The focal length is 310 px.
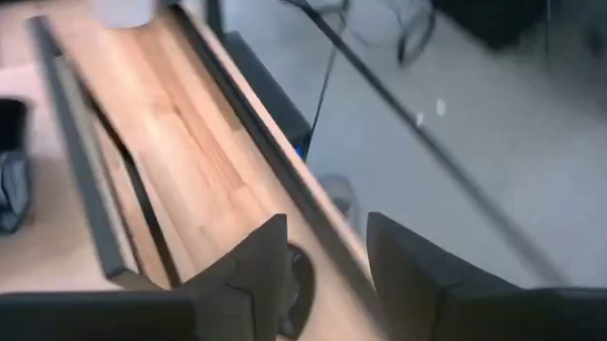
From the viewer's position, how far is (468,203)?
1.439 metres

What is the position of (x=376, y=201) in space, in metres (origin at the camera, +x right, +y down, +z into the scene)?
(0.320, 0.139, 1.383)

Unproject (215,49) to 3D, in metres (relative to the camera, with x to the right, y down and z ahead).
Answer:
(-0.131, -0.180, 0.463)

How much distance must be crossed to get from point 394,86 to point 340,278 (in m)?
1.595

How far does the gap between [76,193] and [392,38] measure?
2.082 m

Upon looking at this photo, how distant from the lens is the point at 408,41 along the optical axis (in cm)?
194.3

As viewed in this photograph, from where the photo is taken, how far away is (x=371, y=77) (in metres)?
1.759

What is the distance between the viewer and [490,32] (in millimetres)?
1963

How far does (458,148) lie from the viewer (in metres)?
1.587

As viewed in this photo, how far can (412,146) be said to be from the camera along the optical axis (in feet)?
5.107

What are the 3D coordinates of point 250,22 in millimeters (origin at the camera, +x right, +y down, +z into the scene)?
(-317, -875, 1845)

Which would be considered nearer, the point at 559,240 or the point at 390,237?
the point at 390,237

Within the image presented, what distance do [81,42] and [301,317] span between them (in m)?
0.493

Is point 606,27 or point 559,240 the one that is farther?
point 606,27

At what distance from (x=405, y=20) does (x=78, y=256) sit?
7.575ft

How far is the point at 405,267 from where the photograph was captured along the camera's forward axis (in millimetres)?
77

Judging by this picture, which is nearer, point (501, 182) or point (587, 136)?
point (501, 182)

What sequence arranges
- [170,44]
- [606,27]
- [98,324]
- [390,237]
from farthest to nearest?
[606,27]
[170,44]
[390,237]
[98,324]

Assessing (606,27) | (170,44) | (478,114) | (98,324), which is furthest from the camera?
(606,27)

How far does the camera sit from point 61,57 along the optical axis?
8.38 inches

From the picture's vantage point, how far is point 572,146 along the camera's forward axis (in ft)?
5.584

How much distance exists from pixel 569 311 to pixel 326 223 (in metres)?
0.322

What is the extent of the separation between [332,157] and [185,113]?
108.6 centimetres
